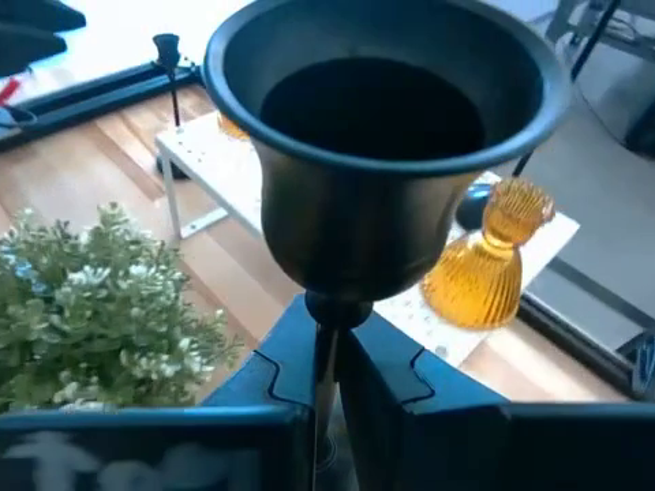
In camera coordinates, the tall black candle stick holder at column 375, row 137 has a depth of 10 cm.
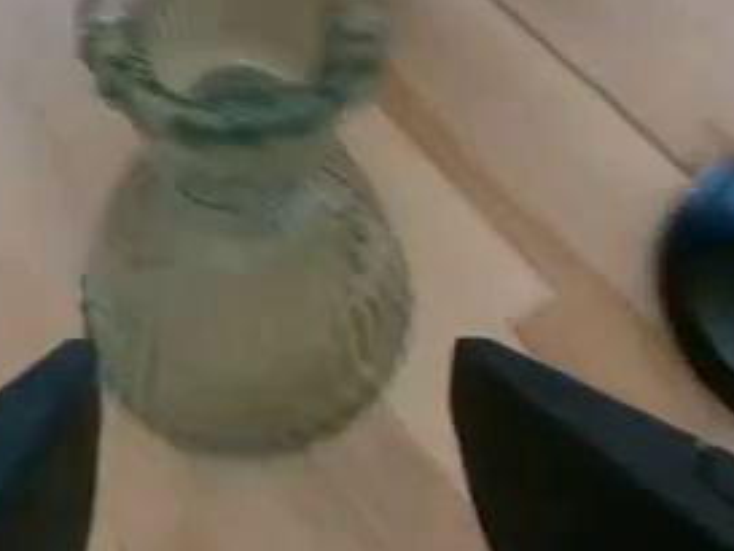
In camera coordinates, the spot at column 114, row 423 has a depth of 18 cm.
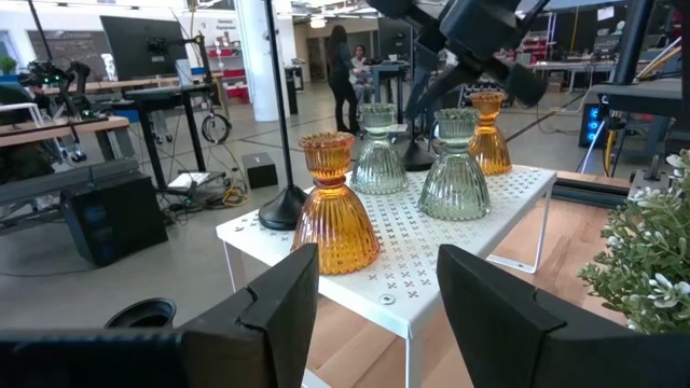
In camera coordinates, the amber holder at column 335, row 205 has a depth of 26 cm.
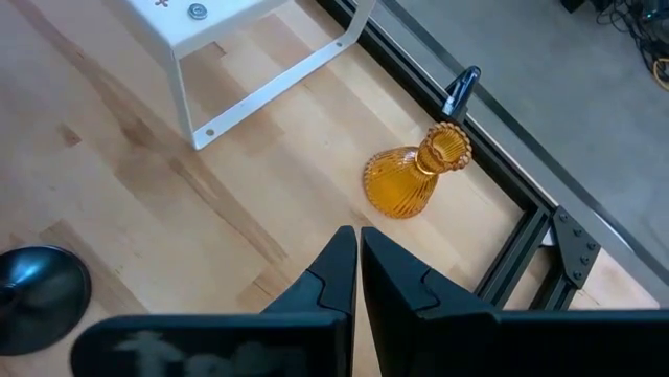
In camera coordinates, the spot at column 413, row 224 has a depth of 32 cm.
